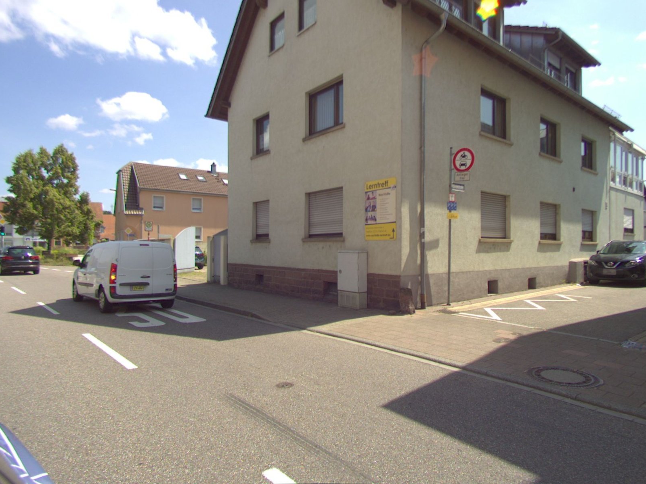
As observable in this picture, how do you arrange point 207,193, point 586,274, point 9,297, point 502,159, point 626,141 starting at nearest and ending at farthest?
point 502,159, point 9,297, point 586,274, point 626,141, point 207,193

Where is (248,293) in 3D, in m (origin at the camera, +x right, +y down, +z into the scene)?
(-2.53, 1.70, 13.79)

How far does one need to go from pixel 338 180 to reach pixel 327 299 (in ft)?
10.3

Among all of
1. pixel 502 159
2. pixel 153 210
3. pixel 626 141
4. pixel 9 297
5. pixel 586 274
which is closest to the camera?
pixel 502 159

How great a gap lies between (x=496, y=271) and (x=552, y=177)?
16.0ft

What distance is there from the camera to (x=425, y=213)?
927 cm

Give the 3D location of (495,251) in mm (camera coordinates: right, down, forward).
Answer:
(4916, 255, 11433)

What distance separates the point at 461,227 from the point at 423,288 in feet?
6.96

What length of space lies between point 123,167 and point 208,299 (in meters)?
32.1

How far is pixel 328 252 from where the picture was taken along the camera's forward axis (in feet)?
36.0

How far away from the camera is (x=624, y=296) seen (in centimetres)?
1086

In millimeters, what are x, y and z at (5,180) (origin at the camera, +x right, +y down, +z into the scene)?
(-29258, -5514, 37332)

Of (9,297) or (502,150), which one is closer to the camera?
(502,150)

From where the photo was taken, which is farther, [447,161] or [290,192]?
[290,192]

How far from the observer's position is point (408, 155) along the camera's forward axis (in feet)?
29.7

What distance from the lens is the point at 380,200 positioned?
9.48 metres

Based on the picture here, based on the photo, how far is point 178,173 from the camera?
42.0m

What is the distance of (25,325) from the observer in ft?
26.2

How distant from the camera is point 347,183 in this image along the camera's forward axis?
10386 mm

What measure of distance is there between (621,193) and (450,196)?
14.4 metres

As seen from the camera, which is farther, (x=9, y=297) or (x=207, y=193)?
(x=207, y=193)

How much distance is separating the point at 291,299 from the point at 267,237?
3000 millimetres

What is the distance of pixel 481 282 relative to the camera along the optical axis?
1088cm
